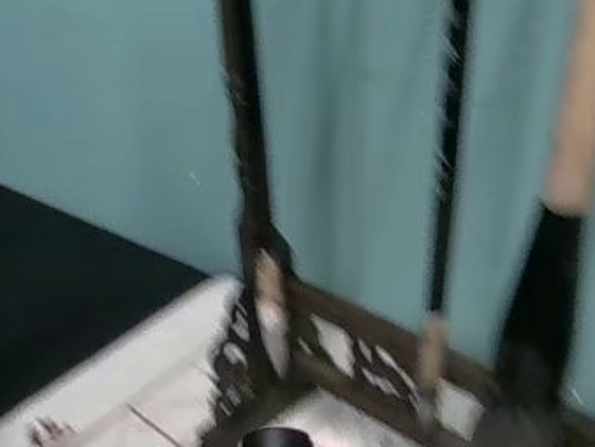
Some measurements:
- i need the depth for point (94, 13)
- roughly 0.480 metres
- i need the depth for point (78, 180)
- roughly 0.588 metres
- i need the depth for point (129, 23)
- roughly 0.466 metres
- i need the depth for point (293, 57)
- roughly 0.401 metres
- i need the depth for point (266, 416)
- roughly 0.348 metres
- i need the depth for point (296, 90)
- roughly 0.411 metres
